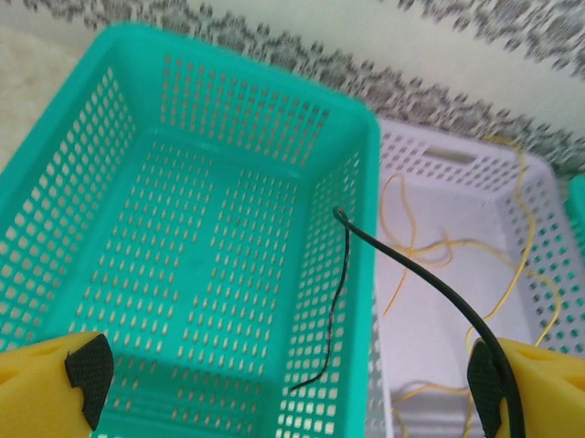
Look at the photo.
How long would a straight line from the wall at (x=411, y=55) to the spot at pixel (x=535, y=268) be? About 288 millimeters apart.
Give the depth of the wall at (x=411, y=55) relative to the camera. It's roughly 376 millimeters from the lens.
How much extra distance from the camera does the spot at pixel (x=213, y=191) have compared with the spot at pixel (x=215, y=368)? My estimate is 71 millimeters.
How far away does the spot at pixel (x=79, y=100) sit from the point where this was shot? It's roughly 274 millimeters from the lens.
Camera-to-spot at pixel (x=103, y=186) range? 332 millimeters.
Checking: how far is the spot at pixel (x=437, y=55) from my camera right now? I'd estimate 372 millimeters.
